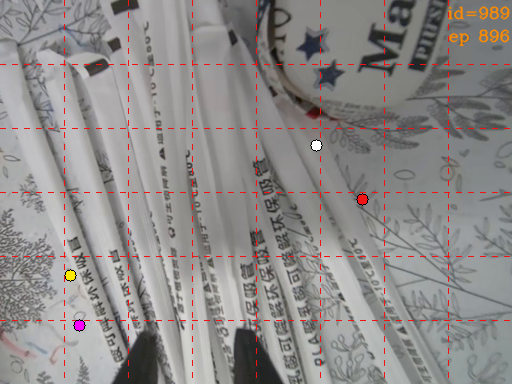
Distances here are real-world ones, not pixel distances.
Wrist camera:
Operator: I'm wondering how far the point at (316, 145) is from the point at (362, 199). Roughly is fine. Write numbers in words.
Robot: Three centimetres
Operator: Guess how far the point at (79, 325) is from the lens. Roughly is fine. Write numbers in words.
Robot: Fourteen centimetres
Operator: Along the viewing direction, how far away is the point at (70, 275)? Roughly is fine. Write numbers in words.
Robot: Fourteen centimetres
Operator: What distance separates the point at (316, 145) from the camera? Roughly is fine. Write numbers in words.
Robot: Thirteen centimetres
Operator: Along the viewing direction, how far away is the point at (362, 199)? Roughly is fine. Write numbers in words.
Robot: Fourteen centimetres
